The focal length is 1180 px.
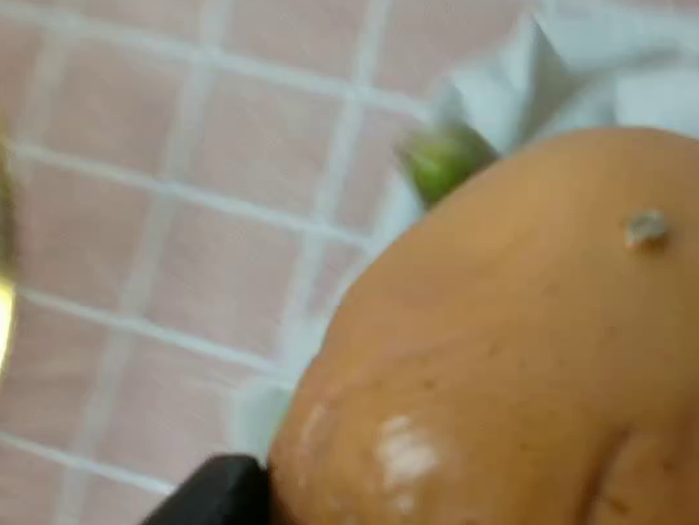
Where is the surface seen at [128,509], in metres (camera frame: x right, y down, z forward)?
(-0.064, 0.073, 0.363)

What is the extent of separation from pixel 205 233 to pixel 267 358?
0.044 m

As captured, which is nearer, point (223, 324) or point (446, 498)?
point (446, 498)

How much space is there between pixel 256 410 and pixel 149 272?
5.5cm

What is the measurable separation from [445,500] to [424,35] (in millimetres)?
281

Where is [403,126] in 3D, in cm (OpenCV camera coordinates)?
(1.6, -4.1, 35.3)

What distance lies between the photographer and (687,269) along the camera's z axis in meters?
0.095

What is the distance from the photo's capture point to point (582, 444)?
0.087 meters

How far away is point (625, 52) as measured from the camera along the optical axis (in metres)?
0.326

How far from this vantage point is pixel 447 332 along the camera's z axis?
0.095 metres

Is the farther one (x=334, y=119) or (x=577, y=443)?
(x=334, y=119)

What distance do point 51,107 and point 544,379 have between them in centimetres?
32.4

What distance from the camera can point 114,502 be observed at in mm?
365

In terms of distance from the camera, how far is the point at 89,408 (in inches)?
14.62

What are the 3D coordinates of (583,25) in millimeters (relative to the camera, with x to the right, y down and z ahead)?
(67, -68, 333)

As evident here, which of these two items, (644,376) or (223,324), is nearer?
(644,376)

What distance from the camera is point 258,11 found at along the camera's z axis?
37.2cm

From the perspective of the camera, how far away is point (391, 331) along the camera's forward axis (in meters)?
0.100

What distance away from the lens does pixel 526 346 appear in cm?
9.1

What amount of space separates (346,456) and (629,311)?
2.5 centimetres
